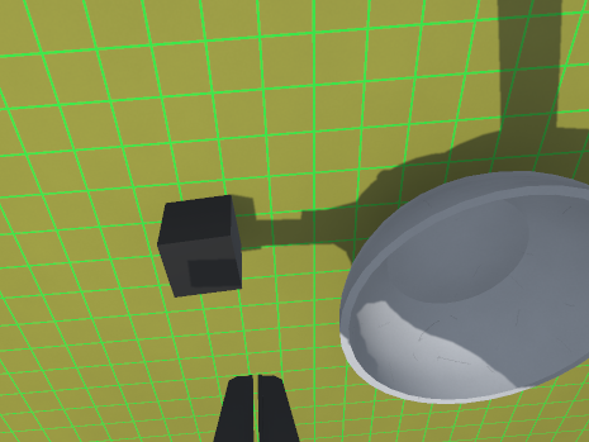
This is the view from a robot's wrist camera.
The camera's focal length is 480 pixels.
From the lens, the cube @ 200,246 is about 14.9 cm away.
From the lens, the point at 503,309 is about 20.1 cm away.
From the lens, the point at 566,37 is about 14.6 cm away.
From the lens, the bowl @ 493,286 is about 20.1 cm away.
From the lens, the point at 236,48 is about 13.7 cm away.
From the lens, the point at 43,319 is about 19.3 cm away.
